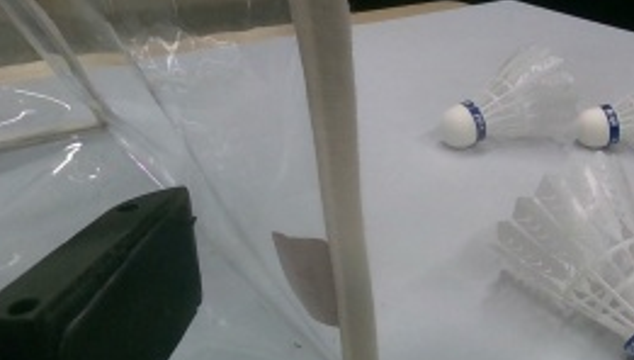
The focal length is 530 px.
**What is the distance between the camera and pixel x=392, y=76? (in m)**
The depth is 0.422 metres.

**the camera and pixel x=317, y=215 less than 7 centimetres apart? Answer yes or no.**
no

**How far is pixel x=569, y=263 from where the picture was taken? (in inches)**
The camera is 7.1 inches from pixel x=569, y=263.

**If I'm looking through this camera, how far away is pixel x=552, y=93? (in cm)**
About 29.9 centimetres from the camera.

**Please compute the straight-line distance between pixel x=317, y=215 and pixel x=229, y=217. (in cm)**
Roughly 12.4 centimetres in a straight line.

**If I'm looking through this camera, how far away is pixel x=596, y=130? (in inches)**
Pixel x=596, y=130 sits about 12.1 inches away.

